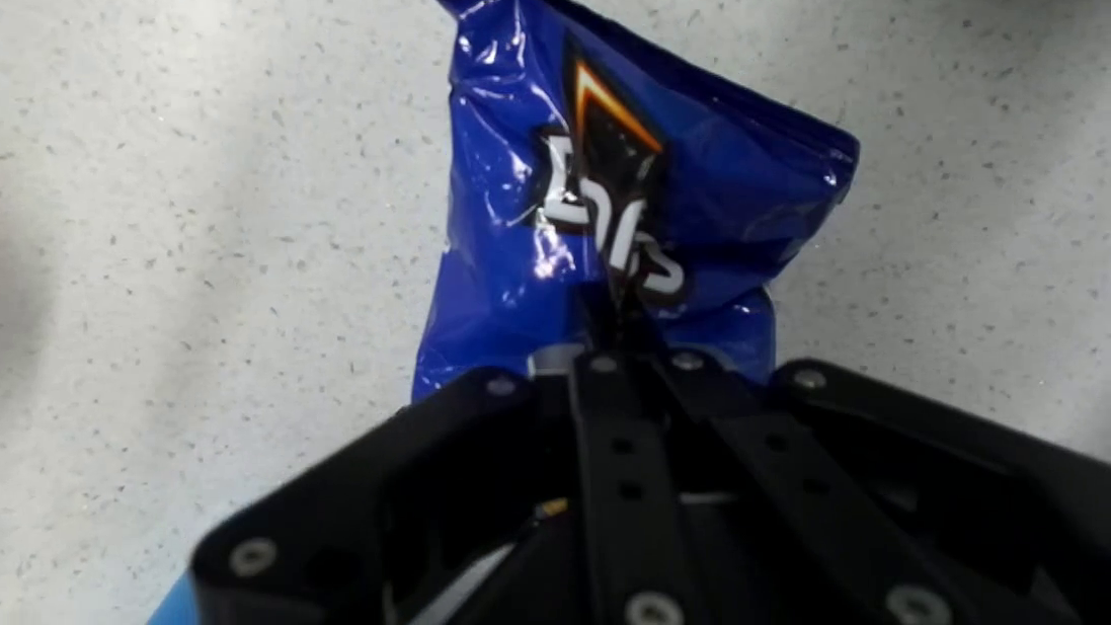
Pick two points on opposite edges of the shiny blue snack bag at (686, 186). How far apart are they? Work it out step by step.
Actual size ~ 8.2 cm
Endpoints: (451, 182), (847, 189)
Size in the image = sqrt((847 - 451)**2 + (189 - 182)**2) = 396 px
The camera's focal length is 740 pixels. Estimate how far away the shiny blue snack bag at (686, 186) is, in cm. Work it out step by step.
Depth = focal length * actual size / size in the image = 740 * 8.2 / 396 = 15.3 cm
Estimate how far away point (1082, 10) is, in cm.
21.1
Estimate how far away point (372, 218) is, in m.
0.234
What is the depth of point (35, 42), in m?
0.218
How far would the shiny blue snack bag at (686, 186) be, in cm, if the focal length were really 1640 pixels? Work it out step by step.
Depth = focal length * actual size / size in the image = 1640 * 8.2 / 396 = 34.0 cm
